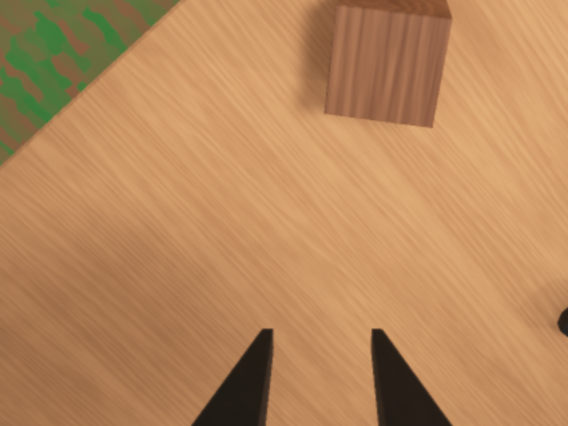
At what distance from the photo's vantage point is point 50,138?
39.9cm

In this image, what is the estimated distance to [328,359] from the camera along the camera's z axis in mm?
443

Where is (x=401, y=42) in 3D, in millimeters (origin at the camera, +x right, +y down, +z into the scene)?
(51, -74, 293)

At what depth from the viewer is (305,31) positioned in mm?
347

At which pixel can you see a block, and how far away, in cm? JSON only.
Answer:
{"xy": [388, 56], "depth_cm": 29.7}

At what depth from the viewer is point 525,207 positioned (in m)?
0.374

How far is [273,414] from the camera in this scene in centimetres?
47.2

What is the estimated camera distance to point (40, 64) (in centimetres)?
140.9

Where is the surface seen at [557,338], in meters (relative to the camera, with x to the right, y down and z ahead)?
(0.165, 0.076, 0.410)

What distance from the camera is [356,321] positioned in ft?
1.398

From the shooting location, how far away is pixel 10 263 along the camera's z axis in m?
0.446

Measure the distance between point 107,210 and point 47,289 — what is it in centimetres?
7.6
